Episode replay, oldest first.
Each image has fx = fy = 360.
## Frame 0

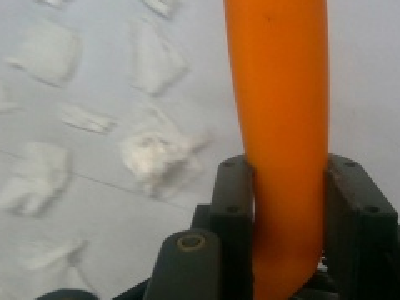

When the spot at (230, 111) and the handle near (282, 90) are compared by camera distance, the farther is the spot at (230, 111).
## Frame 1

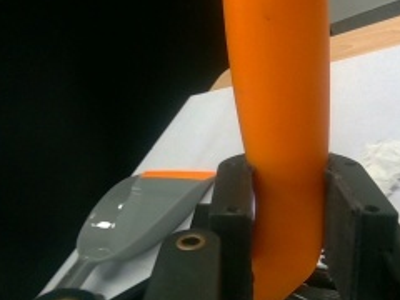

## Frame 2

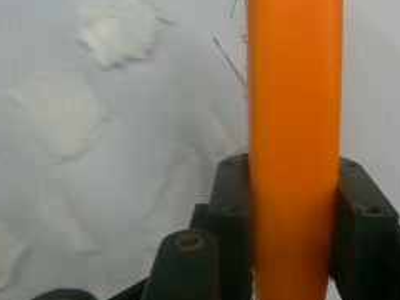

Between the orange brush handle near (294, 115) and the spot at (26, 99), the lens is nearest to the orange brush handle near (294, 115).
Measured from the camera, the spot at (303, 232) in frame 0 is 3.8 inches away.
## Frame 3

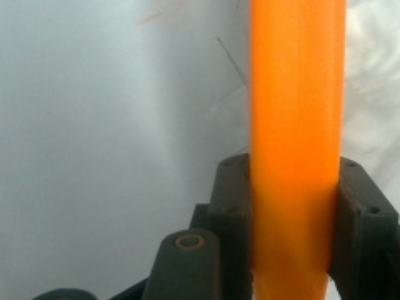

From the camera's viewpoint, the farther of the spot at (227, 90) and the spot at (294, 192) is the spot at (227, 90).
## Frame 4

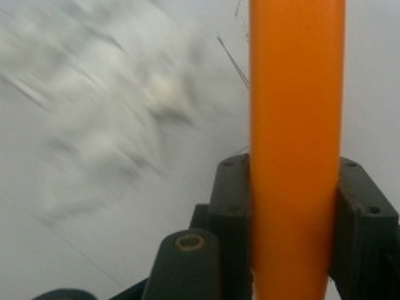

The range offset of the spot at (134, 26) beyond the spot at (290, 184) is 6.5 inches.
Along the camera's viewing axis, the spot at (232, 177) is 3.7 inches out.
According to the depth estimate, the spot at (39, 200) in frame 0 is 9.4 inches from the camera.
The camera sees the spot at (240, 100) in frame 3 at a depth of 6.5 inches.
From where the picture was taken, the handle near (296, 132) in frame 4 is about 3.2 inches away.
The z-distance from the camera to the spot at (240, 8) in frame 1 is 3.3 inches.
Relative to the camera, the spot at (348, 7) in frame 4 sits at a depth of 8.7 inches.
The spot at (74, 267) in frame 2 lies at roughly 7.5 inches from the camera.
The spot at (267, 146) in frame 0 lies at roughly 3.6 inches from the camera.
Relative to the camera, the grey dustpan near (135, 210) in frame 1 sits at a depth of 19.1 inches.
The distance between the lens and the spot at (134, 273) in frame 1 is 15.5 inches.
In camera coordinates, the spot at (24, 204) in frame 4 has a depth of 8.6 inches.
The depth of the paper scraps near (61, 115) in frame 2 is 8.5 inches.
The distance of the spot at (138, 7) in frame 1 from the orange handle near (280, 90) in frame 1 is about 35.3 inches.
